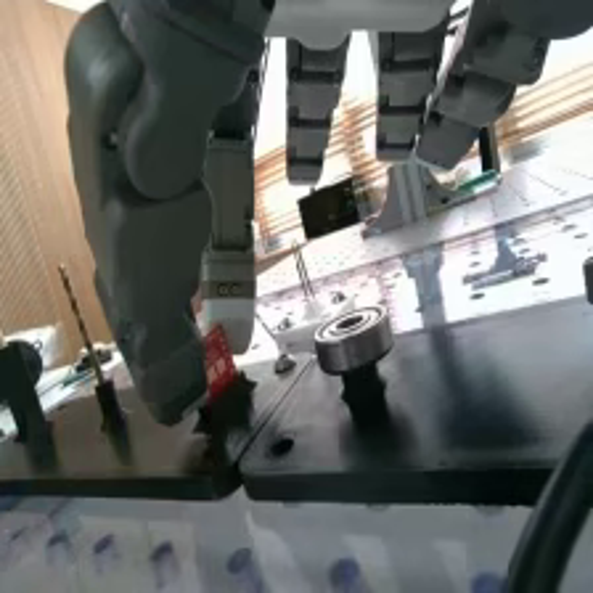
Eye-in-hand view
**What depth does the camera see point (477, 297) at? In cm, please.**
16.3 centimetres

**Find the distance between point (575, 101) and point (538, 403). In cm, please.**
266.8 centimetres

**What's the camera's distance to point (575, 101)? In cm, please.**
208.0 centimetres

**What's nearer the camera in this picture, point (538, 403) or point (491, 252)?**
Point (538, 403)

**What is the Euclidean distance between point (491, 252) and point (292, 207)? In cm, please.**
277.3 centimetres

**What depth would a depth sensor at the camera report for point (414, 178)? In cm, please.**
45.8 centimetres

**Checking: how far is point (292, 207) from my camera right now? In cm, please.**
293.6 centimetres

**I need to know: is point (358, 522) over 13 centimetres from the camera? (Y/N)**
N

